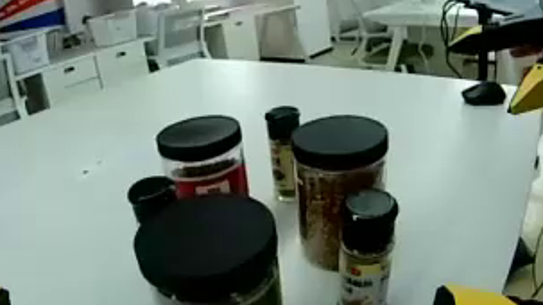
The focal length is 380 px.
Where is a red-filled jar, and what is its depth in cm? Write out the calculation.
Location: (201, 149)
Edge pixels: (164, 163), (243, 153)
Apparent size = √((243 - 164)² + (163 - 153)²) = 80 px
Real size ≈ 7.4 cm
Depth = focal length × real size / apparent size = 380 × 7.4 / 80 = 35.1 cm
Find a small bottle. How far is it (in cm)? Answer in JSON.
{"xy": [370, 209], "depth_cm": 22.4}
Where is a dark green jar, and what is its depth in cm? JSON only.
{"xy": [205, 250], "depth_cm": 19.6}
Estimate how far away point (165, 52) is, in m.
2.897
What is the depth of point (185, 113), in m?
0.832
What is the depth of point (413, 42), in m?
2.449
